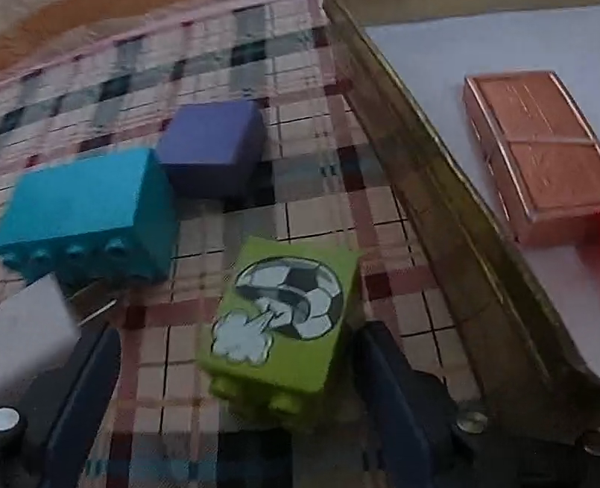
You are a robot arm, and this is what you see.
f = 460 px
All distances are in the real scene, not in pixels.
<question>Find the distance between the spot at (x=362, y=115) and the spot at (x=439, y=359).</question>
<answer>My estimate is 0.101 metres.</answer>
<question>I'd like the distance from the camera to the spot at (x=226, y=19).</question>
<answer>0.270 metres, roughly.</answer>
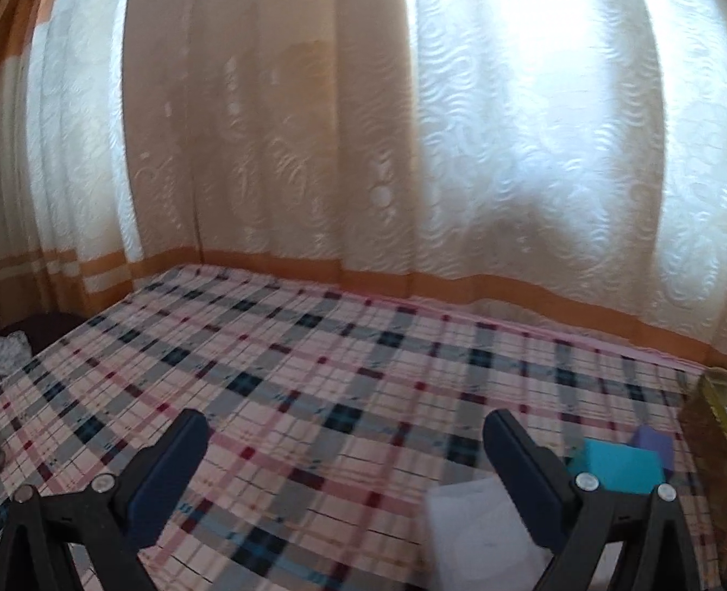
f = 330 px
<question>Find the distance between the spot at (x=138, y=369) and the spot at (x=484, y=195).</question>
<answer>My estimate is 0.366 metres.</answer>
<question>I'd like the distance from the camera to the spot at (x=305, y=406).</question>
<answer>0.221 metres, roughly.</answer>
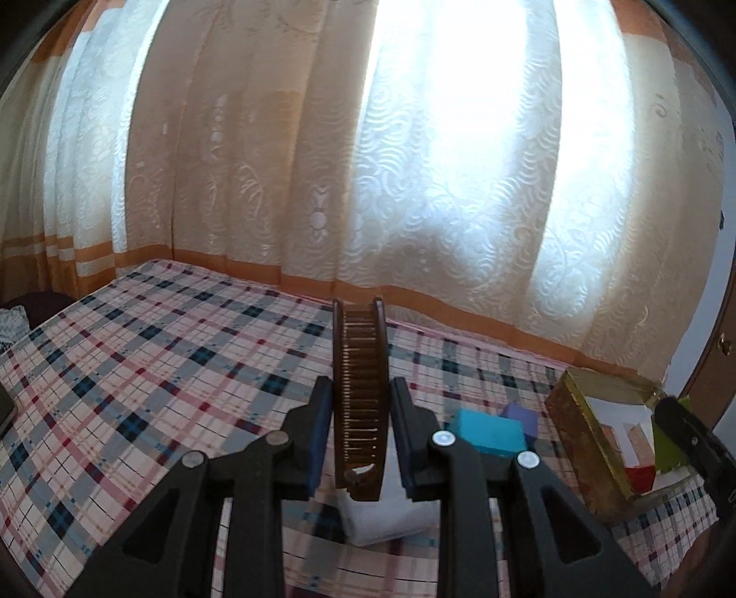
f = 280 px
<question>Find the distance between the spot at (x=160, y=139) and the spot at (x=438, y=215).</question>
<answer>My estimate is 0.463 metres.</answer>
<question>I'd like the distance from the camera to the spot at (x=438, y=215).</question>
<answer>0.357 metres, roughly.</answer>
